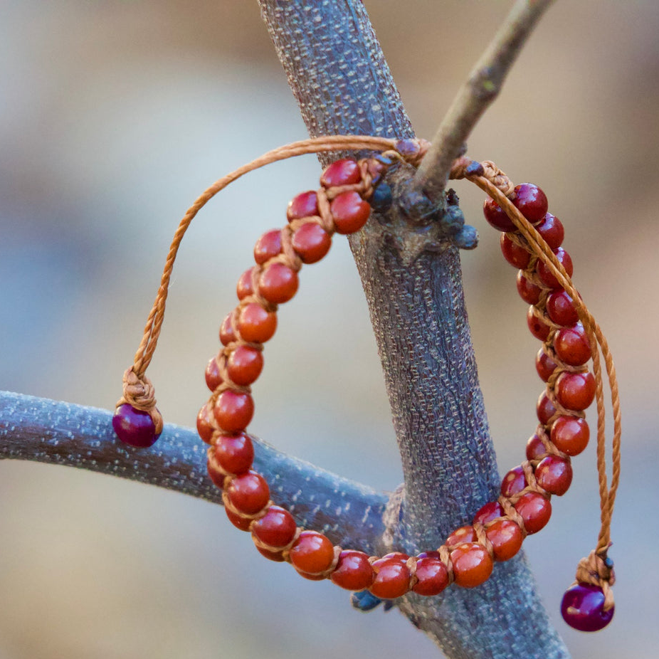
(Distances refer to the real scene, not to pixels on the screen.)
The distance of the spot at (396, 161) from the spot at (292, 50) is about 1 in.
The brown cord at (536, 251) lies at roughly 8 in from the camera.
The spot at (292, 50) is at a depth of 7 in.
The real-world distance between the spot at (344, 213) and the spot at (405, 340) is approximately 1 in.
